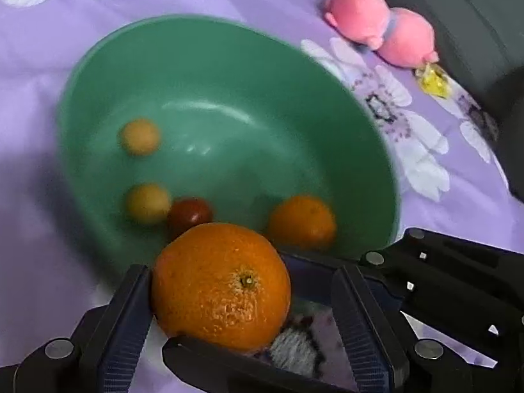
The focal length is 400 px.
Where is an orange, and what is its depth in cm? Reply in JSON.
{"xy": [222, 285], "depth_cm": 10.4}
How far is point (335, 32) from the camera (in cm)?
53.5
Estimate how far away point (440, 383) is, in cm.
6.4
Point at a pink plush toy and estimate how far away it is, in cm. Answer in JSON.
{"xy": [400, 34], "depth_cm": 51.6}
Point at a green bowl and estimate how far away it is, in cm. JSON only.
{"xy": [257, 127], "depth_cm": 31.6}
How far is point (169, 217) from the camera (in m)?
0.234
